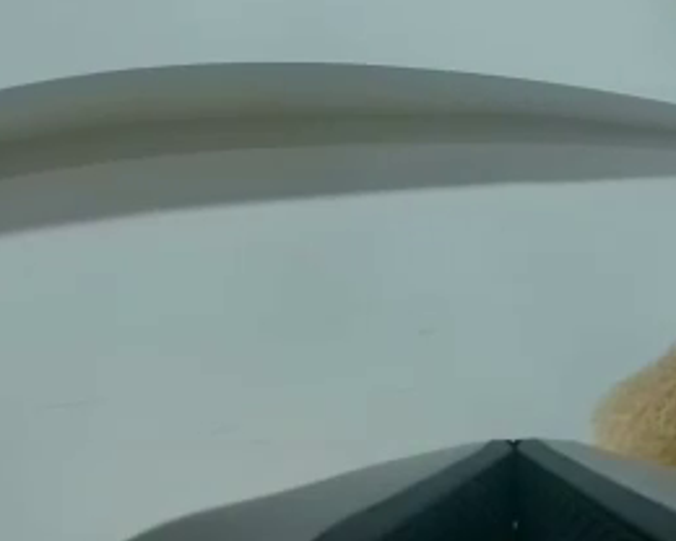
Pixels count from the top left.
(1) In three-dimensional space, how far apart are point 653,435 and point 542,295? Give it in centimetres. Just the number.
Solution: 65.5
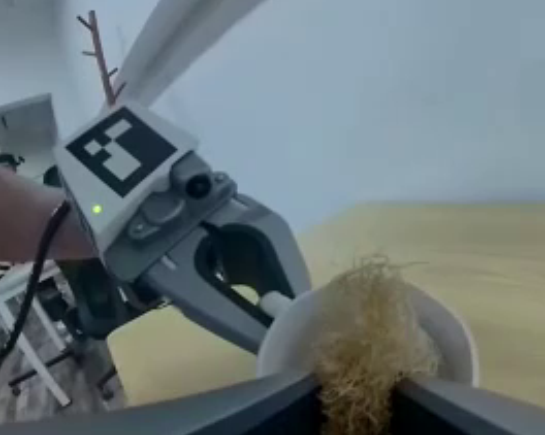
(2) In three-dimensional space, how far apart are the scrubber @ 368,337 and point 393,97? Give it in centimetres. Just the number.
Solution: 60.4
